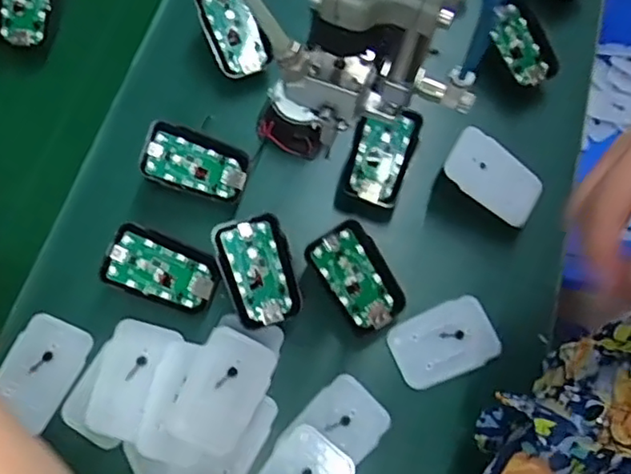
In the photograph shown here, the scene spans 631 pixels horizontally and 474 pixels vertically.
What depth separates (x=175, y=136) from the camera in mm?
419

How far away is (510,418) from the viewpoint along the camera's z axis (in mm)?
336

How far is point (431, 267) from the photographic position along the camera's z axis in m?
0.452

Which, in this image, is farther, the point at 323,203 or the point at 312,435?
the point at 323,203

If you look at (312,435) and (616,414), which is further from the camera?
(312,435)

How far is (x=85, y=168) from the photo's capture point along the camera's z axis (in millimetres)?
444

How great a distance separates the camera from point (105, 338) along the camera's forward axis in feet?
1.296

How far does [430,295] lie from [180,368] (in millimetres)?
189

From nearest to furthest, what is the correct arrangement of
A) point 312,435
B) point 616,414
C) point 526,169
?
point 616,414 → point 312,435 → point 526,169

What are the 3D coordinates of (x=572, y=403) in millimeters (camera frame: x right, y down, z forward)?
(130, 84, 311)

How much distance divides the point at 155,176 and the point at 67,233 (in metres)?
0.077

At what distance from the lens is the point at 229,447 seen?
1.185ft

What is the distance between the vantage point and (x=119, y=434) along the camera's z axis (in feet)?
1.223

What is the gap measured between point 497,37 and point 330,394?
11.58 inches

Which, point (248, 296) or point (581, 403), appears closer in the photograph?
point (581, 403)

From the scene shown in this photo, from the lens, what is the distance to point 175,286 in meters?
0.396

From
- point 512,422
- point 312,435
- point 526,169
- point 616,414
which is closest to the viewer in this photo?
point 616,414

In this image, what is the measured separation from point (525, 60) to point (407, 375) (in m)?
0.258

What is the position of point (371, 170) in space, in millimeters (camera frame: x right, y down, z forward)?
(40, -47, 432)

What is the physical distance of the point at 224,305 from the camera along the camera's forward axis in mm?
400

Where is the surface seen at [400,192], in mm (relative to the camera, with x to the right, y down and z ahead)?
(62, -32, 442)

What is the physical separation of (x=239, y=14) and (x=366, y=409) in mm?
301

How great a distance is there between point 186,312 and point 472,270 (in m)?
0.204
